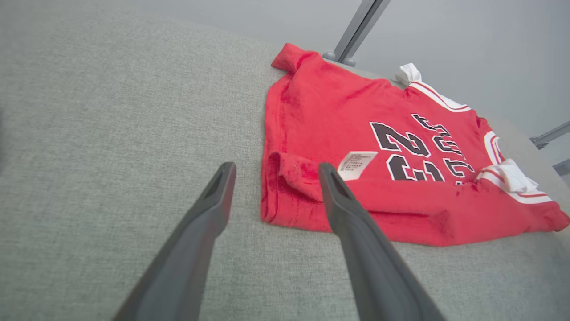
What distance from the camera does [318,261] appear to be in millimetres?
163

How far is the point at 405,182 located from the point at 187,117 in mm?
210

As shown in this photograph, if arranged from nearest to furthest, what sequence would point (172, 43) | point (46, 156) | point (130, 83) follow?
point (46, 156), point (130, 83), point (172, 43)

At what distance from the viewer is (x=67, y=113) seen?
16.5 cm

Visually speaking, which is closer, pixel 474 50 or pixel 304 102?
pixel 304 102

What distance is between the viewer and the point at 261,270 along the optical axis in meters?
0.148

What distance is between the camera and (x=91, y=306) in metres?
0.113

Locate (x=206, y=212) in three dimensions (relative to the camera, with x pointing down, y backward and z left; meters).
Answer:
(0.020, -0.075, 0.027)

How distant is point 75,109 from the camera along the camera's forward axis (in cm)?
16.8

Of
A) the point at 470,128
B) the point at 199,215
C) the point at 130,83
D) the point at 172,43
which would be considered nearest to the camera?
the point at 199,215

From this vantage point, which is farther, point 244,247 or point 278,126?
point 278,126

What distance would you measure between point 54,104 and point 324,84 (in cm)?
25.6

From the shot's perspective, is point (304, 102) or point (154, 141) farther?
point (304, 102)

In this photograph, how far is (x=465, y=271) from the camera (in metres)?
0.198

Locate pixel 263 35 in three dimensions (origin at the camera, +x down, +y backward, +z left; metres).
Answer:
(-0.318, -0.580, 0.056)

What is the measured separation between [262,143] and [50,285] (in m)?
0.164

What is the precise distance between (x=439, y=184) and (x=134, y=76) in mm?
318

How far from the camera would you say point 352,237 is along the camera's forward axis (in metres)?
0.070

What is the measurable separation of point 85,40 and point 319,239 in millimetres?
300

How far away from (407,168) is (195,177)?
21.7cm

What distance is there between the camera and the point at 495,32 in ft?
1.867

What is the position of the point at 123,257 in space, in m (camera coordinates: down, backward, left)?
(0.063, -0.129, 0.097)

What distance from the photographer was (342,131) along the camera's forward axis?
0.244m
